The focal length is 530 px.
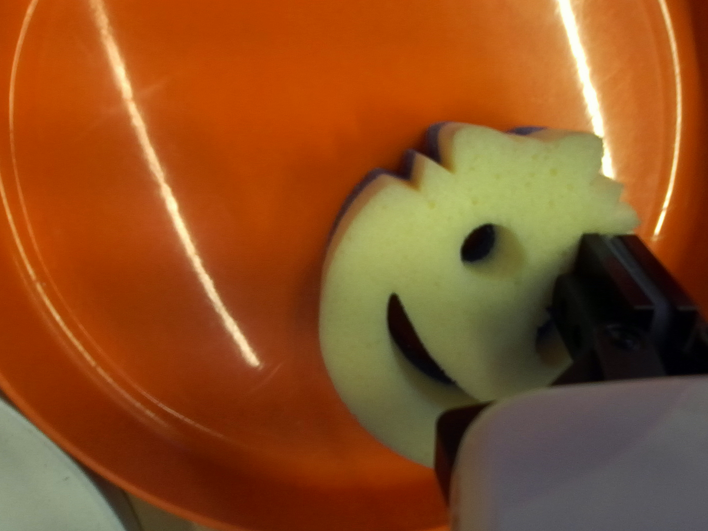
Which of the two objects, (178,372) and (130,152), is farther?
(178,372)

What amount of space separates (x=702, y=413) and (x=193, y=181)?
0.152m

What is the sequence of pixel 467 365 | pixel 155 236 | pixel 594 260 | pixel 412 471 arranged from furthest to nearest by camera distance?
pixel 412 471 > pixel 155 236 > pixel 467 365 > pixel 594 260

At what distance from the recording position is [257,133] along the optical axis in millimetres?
170

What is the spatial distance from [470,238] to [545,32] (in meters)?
0.068

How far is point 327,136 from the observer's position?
17.0 cm

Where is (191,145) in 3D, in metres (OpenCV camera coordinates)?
(-0.051, -0.038, 0.170)

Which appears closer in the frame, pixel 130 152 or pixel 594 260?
pixel 594 260

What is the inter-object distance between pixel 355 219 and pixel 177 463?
0.110 metres

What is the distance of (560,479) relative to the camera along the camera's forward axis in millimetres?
64

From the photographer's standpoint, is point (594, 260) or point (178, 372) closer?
point (594, 260)

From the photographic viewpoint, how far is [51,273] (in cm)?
17.8

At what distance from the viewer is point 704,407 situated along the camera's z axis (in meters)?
0.070

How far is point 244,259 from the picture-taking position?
0.181 metres

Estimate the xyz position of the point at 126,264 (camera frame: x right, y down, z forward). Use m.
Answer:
(-0.074, 0.000, 0.179)

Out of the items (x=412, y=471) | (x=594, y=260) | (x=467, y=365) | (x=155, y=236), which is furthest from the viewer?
(x=412, y=471)

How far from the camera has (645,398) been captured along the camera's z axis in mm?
73

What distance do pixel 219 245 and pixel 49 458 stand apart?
10.3cm

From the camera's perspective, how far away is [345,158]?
0.565 ft

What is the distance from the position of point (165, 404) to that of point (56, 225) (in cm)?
7.0

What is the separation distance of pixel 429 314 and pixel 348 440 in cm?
7.5

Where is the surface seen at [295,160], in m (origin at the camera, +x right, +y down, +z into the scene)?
(-0.019, -0.034, 0.172)

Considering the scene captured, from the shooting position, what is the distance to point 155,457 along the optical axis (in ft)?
0.603
